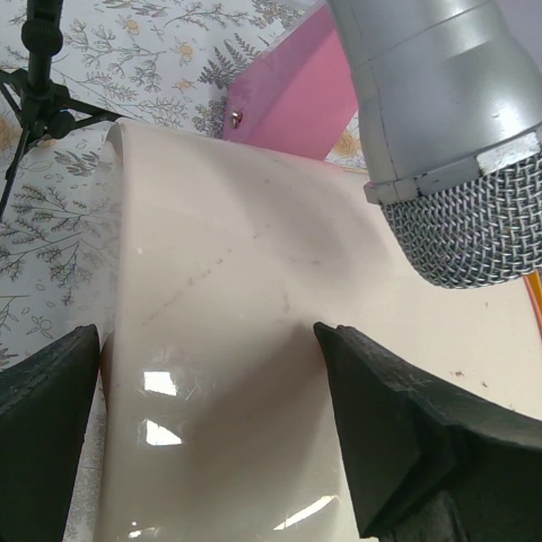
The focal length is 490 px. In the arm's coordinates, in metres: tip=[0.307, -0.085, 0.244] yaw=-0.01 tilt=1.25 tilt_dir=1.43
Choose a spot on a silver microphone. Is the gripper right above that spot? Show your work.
Silver microphone: at (466, 127)
Going straight down, the gripper lands at: (217, 337)
Error right in the image ≈ 0.029 m
Error up in the image ≈ 0.033 m
Image right, in the arm's axes = (cos(yaw), sin(yaw)) = (cos(-0.01), sin(-0.01)) = (1.000, -0.010)
Image up, in the arm's axes = (-sin(yaw), cos(yaw)) = (0.010, 1.000)
Move = error right * image right + error up * image up = 0.029 * (1.000, -0.010) + 0.033 * (0.010, 1.000) = (0.029, 0.033) m
Goal = tip + move = (0.307, -0.085) + (0.029, 0.033) = (0.336, -0.052) m
Length of the move = sqrt(0.029^2 + 0.033^2) = 0.044 m
Lined up (within 0.02 m)? 0.044 >= 0.02, so no
